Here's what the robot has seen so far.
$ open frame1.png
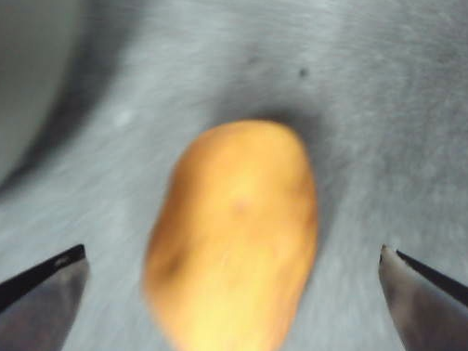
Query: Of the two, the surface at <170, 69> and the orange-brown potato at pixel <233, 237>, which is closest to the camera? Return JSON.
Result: {"result": "orange-brown potato at pixel <233, 237>"}
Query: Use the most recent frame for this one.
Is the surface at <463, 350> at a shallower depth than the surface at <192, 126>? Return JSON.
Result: {"result": true}
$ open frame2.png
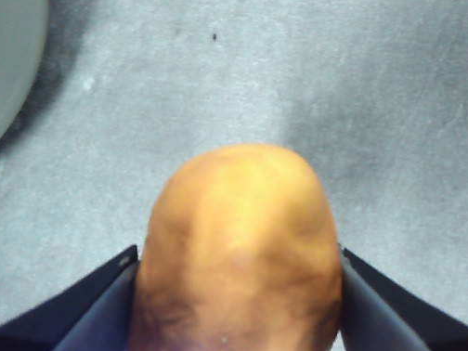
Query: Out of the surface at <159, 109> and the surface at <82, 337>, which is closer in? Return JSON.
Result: {"result": "surface at <82, 337>"}
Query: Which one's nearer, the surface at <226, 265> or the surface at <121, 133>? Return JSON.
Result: {"result": "surface at <226, 265>"}
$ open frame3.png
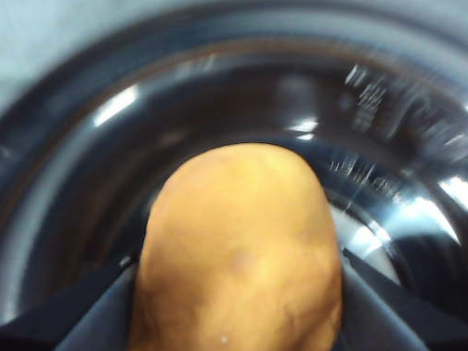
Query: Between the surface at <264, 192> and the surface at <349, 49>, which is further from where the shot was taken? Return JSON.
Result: {"result": "surface at <349, 49>"}
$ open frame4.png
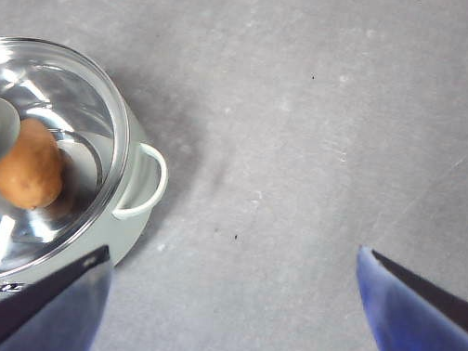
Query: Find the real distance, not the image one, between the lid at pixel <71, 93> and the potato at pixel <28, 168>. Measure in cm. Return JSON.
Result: {"result_cm": 9.0}
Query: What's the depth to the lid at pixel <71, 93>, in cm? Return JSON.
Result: {"result_cm": 43.9}
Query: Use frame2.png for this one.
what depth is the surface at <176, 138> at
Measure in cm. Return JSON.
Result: {"result_cm": 26.3}
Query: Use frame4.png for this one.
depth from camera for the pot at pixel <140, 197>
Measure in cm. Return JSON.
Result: {"result_cm": 39.9}
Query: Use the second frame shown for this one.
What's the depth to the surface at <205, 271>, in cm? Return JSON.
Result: {"result_cm": 9.1}
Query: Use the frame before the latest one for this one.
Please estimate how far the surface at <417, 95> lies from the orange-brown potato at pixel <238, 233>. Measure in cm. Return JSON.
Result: {"result_cm": 10.1}
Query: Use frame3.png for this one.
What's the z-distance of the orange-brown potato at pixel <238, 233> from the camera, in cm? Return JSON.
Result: {"result_cm": 9.6}
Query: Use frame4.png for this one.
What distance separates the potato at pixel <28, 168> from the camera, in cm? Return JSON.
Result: {"result_cm": 40.5}
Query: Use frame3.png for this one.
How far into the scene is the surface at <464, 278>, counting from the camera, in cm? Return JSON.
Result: {"result_cm": 18.0}
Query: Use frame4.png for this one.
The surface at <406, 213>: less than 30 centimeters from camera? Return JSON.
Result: {"result": false}
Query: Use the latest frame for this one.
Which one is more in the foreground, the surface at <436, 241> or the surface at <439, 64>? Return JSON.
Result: {"result": "surface at <436, 241>"}
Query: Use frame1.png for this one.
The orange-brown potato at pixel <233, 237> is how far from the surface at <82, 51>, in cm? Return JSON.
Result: {"result_cm": 13.0}
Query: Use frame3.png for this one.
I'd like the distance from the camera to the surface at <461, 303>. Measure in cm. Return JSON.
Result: {"result_cm": 18.1}
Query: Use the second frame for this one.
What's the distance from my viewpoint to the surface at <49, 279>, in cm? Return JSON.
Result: {"result_cm": 26.9}
